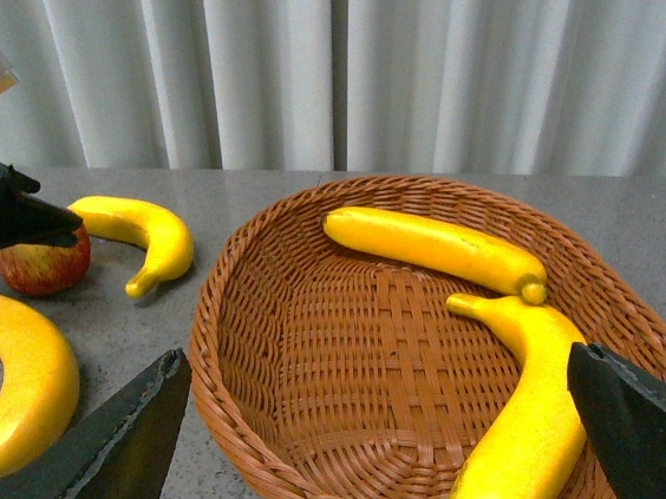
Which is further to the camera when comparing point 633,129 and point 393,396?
point 633,129

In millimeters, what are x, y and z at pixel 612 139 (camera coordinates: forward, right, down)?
(639, 379, -149)

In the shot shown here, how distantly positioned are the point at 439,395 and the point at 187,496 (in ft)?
0.499

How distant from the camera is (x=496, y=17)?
0.574m

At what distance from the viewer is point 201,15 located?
1.933 feet

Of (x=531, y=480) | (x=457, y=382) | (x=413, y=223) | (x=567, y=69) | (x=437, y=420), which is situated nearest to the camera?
(x=531, y=480)

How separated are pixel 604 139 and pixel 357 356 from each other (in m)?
0.533

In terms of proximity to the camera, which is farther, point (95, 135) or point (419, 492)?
point (95, 135)

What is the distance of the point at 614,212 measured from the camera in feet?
1.763

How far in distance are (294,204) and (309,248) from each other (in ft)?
0.134

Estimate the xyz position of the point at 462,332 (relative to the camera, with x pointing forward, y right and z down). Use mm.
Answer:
(336, 92, 59)

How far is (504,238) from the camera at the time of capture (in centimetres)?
38.8

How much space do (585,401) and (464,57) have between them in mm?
565

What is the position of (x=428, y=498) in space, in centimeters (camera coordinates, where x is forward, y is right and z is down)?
(22.8, 4.6, 12.2)

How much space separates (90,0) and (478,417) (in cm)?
62.9

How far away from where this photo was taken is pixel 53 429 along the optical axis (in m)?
0.248

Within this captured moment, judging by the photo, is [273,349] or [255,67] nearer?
[273,349]

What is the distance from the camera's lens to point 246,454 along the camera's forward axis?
183mm

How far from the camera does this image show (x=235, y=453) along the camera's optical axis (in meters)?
0.185

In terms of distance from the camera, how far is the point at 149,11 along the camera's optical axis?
0.557 m

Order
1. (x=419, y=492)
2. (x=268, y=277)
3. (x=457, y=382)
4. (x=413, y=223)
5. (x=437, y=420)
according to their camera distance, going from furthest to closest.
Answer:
(x=413, y=223) > (x=268, y=277) > (x=457, y=382) > (x=437, y=420) > (x=419, y=492)

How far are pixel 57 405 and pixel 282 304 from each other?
0.523 feet

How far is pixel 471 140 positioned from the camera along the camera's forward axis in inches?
25.82
